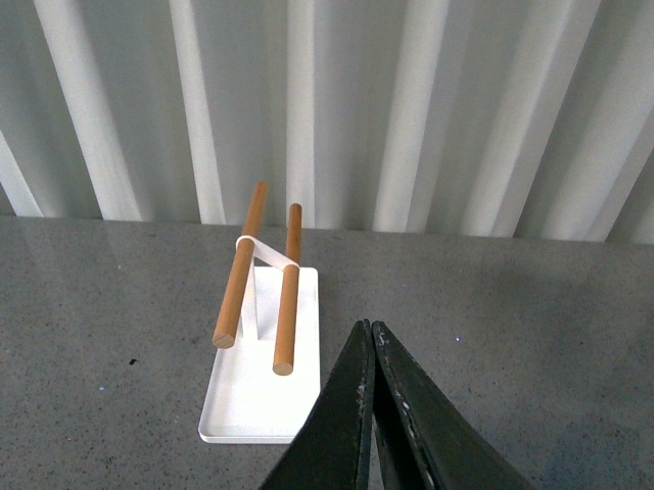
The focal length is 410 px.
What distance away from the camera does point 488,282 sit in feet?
1.895

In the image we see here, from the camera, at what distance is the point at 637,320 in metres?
0.526

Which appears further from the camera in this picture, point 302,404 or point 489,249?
point 489,249

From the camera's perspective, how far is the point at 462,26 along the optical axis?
499 mm

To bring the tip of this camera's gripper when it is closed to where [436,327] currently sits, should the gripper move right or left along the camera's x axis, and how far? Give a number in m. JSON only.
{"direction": "right", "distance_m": 0.124}

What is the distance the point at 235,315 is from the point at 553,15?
1.688 feet

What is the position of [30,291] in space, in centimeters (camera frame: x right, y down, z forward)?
(-37.6, 5.1, 51.2)

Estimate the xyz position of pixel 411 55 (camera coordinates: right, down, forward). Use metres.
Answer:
(0.108, -0.250, 0.518)

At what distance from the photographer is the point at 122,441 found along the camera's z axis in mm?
350

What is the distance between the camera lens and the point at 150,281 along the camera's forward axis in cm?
54.1

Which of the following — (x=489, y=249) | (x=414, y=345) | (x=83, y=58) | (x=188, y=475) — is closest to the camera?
(x=188, y=475)

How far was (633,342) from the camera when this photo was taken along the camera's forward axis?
0.491 m

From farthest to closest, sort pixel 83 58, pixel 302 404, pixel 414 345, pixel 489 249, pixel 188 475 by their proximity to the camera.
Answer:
1. pixel 489 249
2. pixel 83 58
3. pixel 414 345
4. pixel 302 404
5. pixel 188 475

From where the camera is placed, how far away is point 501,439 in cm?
37.2

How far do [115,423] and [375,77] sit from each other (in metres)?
0.508

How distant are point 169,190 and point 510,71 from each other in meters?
0.545

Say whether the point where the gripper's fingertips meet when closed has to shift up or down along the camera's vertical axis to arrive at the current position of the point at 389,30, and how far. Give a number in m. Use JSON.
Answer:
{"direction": "up", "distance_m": 0.303}

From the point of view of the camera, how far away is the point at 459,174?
2.129ft

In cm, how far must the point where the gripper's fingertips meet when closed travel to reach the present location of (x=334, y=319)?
39.8

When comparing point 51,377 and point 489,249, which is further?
point 489,249

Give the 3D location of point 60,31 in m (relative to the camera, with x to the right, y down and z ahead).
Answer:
(-0.323, -0.267, 0.491)

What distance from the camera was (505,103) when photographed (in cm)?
57.0

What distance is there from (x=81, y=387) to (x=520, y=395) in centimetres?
43.9

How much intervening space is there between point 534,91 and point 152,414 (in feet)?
1.939

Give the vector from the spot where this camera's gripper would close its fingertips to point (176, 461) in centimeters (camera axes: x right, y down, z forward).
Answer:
(-13.5, 15.5, 23.6)

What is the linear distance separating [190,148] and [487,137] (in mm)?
440

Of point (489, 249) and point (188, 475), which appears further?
point (489, 249)
